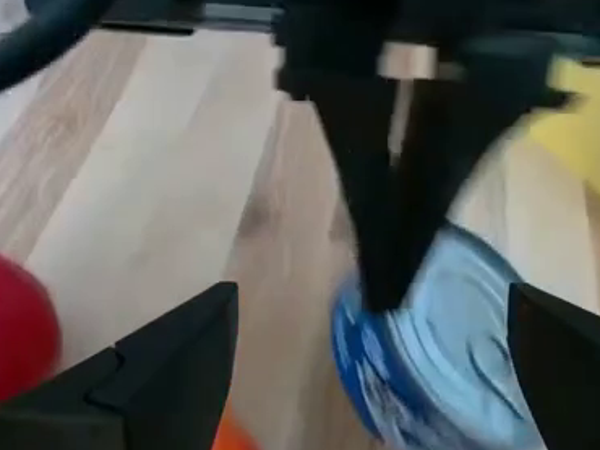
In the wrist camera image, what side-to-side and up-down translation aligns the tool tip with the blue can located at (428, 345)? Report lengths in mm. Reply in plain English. 23 millimeters right and 44 millimeters down to line up with the blue can located at (428, 345).
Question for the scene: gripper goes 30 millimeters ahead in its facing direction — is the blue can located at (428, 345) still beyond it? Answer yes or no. Yes
